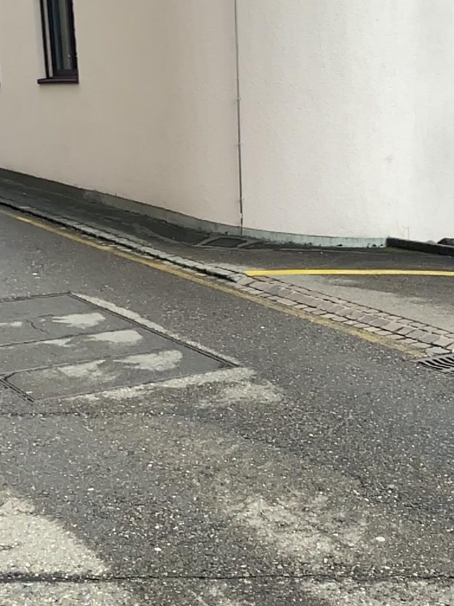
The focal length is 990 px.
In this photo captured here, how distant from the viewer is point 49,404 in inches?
188

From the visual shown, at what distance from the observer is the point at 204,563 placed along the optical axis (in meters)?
3.21

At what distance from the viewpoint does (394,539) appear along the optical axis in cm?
338

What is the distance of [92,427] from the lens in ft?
14.6

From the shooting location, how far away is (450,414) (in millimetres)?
4747

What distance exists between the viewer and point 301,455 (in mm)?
4134
